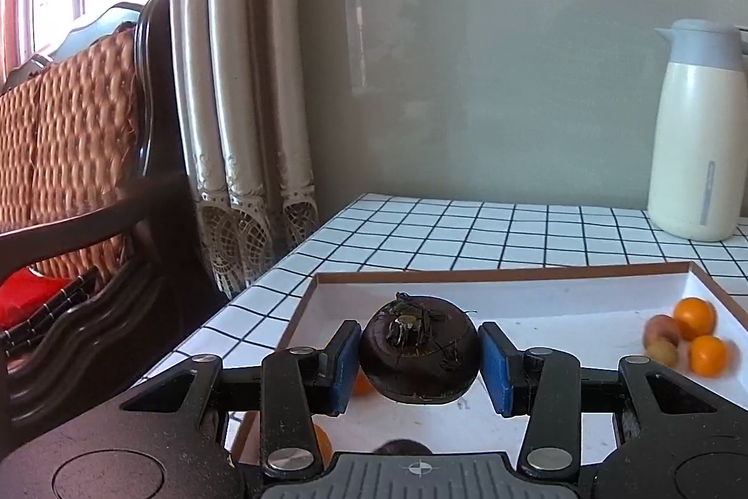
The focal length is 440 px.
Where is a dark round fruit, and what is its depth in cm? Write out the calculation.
Location: (419, 349)
Edges: (413, 403), (426, 296)
Apparent size = sqrt((426 - 413)^2 + (403 - 296)^2) = 108 px
Real size: about 3.4 cm
Distance = focal length * real size / apparent size = 440 * 3.4 / 108 = 13.9 cm
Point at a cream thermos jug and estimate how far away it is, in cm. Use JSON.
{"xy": [701, 141], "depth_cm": 44.5}
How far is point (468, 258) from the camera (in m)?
0.49
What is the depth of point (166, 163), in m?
0.67
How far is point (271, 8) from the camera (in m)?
0.58
